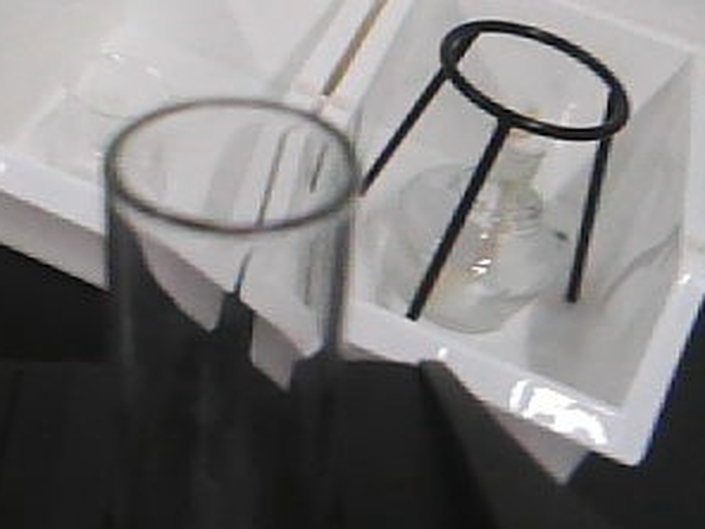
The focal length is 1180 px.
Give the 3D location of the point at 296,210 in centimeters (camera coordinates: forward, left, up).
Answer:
(10.7, 0.5, 0.5)

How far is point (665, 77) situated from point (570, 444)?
0.21 meters

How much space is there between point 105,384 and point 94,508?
0.52 inches

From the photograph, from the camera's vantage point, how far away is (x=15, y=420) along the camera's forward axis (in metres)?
0.10

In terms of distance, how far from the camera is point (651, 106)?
0.60 m

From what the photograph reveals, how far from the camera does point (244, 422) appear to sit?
9.9 centimetres

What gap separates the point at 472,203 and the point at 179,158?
39.1 centimetres

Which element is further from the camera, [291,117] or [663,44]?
[663,44]

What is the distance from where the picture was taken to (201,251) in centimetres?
9.8

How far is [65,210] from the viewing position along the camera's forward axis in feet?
1.52

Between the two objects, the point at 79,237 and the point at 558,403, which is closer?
the point at 558,403

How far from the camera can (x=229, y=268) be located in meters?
0.10

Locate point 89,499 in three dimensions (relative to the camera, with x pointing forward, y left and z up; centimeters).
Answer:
(9.2, 2.0, -1.8)

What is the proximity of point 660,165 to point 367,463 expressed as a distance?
0.48m

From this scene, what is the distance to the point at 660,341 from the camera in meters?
0.46

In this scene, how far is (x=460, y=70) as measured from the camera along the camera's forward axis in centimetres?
53.4

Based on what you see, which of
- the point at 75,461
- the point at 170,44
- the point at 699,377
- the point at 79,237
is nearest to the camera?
the point at 75,461
